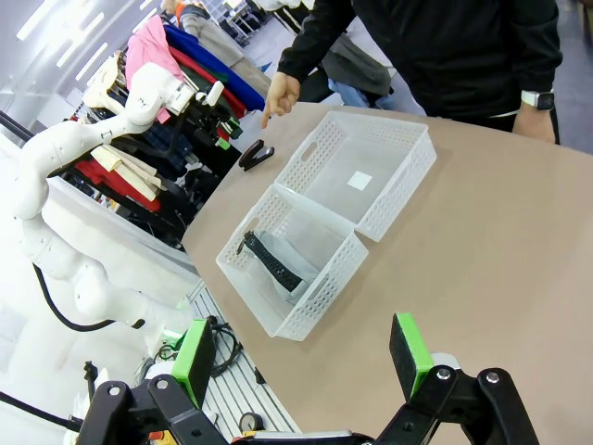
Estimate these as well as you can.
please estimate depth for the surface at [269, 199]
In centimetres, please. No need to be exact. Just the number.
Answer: 74
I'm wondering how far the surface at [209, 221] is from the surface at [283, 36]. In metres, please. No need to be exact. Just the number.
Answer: 4.51
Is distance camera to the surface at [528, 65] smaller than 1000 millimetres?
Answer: yes
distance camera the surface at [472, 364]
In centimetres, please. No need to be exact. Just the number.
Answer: 36
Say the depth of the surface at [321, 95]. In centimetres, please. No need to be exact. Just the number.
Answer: 213
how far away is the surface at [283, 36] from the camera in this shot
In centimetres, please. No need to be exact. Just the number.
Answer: 450
